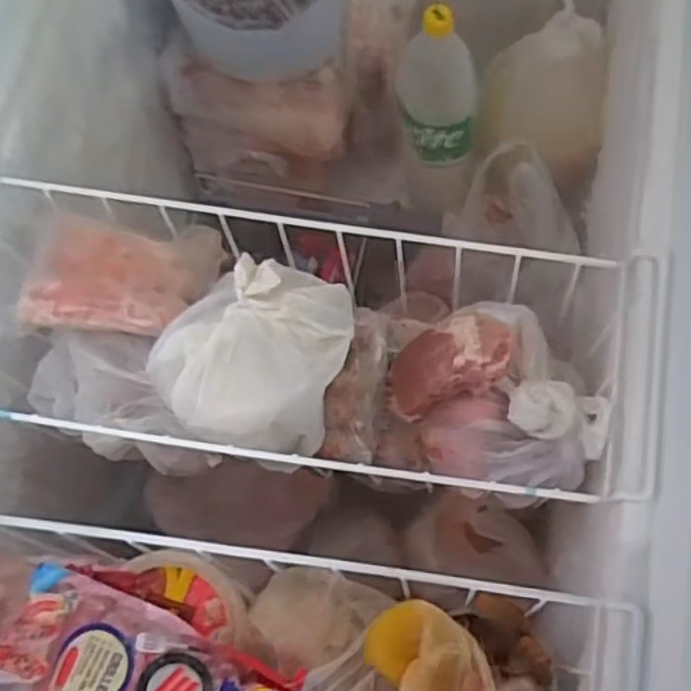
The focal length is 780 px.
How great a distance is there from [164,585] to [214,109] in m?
0.595

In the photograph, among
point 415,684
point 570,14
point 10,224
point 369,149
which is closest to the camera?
point 415,684

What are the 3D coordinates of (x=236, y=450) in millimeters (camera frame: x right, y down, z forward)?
(-79, 80, 597)

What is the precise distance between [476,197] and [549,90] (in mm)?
166

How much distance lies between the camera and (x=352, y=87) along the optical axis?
3.067 feet

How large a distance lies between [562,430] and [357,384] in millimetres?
187

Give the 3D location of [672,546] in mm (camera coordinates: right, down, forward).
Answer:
(220, 135, 490)

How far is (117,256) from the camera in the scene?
26.33 inches

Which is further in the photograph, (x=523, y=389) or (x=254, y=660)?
(x=523, y=389)

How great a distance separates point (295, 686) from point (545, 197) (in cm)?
57.6

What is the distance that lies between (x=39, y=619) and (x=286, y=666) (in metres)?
0.170

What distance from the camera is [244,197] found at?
1075 millimetres

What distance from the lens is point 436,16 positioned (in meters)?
0.794

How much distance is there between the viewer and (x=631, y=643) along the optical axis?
0.496 meters

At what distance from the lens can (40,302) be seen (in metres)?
0.649

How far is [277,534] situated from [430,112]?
504 millimetres

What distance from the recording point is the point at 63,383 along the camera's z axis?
0.704 meters

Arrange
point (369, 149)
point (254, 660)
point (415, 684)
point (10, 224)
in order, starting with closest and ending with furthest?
point (415, 684) → point (254, 660) → point (10, 224) → point (369, 149)

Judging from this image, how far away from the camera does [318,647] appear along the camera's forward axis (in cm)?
55.3

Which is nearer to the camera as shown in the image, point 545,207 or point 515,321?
point 515,321

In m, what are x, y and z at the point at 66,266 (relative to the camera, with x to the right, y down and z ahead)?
(-0.219, -0.062, 0.664)

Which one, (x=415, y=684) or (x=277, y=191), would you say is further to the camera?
(x=277, y=191)

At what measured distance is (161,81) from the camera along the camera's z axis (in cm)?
92.4
